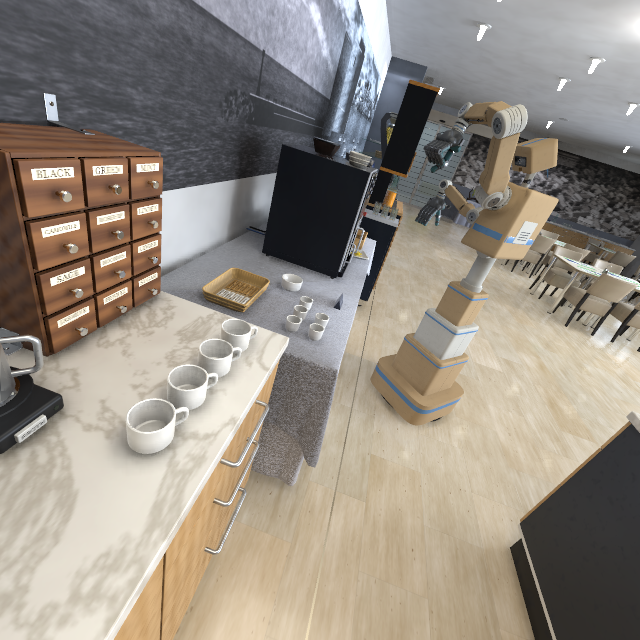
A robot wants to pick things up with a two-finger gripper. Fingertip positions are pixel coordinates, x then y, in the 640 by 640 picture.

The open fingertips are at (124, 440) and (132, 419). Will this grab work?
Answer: No

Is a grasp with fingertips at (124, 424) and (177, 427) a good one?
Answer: Yes

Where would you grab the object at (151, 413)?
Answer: [[124, 423], [177, 427]]

